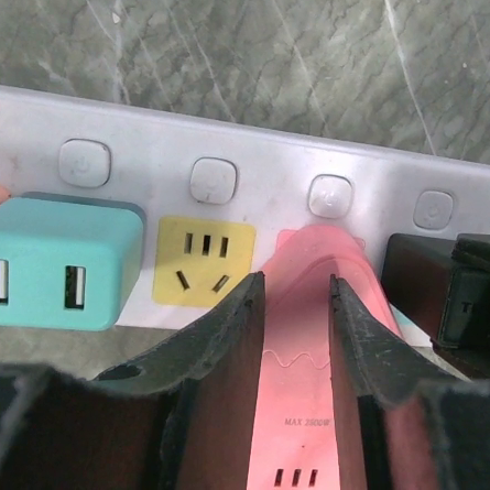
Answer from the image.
Prompt: After a forward step of 4 cm, would the gripper's fingertips sit beyond the yellow power block located at <203, 247>? Answer yes or no.
Response: Yes.

Prompt: State which side of the image the yellow power block located at <203, 247> should be moved toward to align with the gripper.
Response: Right.

